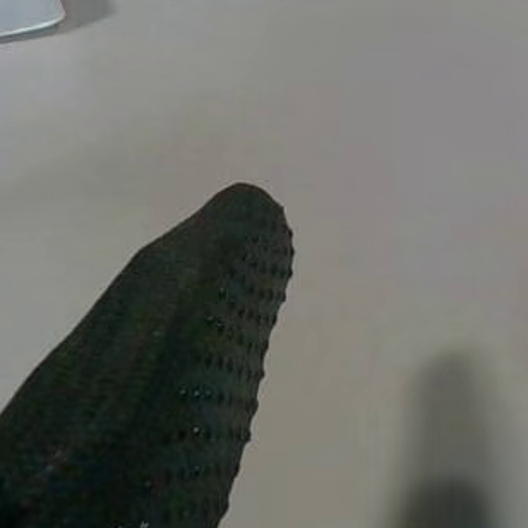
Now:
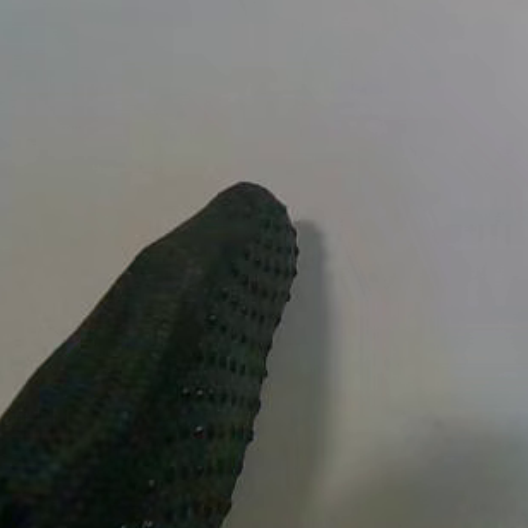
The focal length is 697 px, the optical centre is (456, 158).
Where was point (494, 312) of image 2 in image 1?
out of view
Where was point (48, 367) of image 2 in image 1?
on the gripper
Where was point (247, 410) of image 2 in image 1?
on the gripper
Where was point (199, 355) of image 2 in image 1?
on the gripper
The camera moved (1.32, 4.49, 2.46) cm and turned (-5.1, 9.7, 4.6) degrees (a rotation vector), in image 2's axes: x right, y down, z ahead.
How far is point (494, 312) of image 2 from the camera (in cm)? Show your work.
Match in image 1: out of view, so can't triangulate
Depth ≈ 10.2 cm
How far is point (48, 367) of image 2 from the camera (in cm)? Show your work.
Match in image 1: it moves with the camera, so can't triangulate
Depth ≈ 6.1 cm
